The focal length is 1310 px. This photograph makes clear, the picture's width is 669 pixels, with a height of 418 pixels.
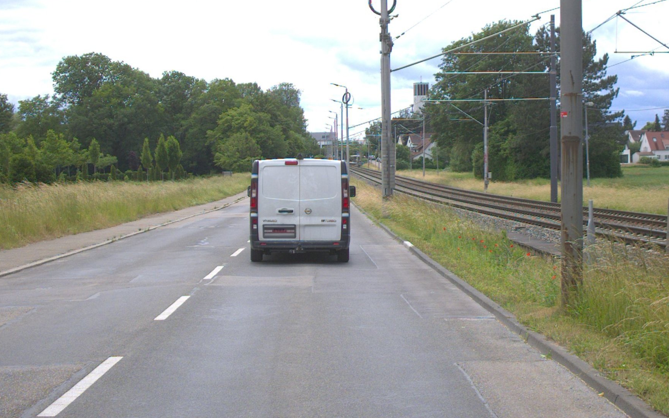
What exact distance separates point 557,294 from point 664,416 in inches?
257

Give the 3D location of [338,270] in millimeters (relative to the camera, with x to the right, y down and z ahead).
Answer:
(65, 1049, 22390)

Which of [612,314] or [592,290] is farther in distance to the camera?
[592,290]

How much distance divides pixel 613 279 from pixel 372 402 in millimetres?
3649

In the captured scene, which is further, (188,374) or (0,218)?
(0,218)

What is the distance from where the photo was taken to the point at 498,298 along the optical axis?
16.6m

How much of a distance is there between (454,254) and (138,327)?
41.1 feet

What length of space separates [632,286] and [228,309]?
595 centimetres

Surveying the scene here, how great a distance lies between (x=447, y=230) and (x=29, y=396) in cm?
2238

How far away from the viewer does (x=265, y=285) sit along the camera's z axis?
1918 cm

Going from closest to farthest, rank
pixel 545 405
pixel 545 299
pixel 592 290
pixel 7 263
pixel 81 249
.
pixel 545 405
pixel 592 290
pixel 545 299
pixel 7 263
pixel 81 249

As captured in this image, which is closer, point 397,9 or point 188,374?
point 188,374

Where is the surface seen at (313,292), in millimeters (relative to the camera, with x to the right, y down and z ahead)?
(-286, 1146, 18141)

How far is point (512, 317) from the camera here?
14.1 meters

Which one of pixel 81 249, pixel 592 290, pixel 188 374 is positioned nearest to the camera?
pixel 188 374

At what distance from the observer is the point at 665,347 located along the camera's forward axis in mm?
9851

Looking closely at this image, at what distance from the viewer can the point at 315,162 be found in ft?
75.9

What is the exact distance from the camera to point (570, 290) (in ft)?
44.0

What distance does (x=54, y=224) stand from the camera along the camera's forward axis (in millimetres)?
35089

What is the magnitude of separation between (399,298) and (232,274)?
4.80 meters

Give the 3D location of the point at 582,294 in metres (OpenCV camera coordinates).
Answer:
(2.43, 0.83, 12.86)

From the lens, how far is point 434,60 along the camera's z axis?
46.8m

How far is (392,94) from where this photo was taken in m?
46.6
